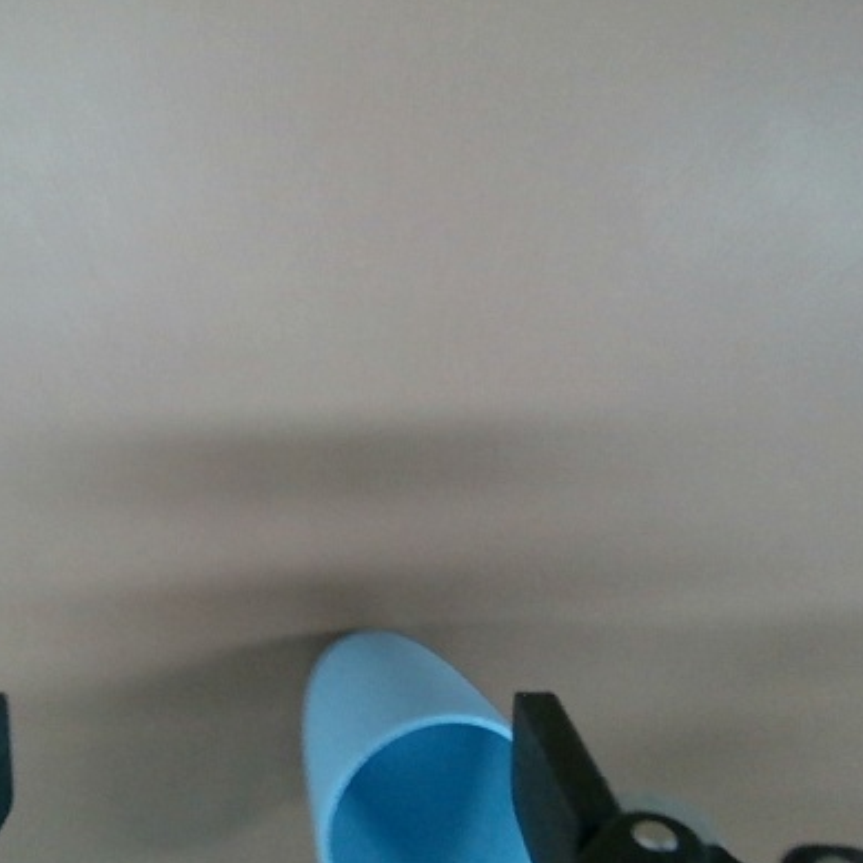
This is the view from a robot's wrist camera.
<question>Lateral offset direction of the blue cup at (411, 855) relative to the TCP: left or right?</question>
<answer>right</answer>
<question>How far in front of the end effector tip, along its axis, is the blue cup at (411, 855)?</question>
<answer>12.2 cm</answer>
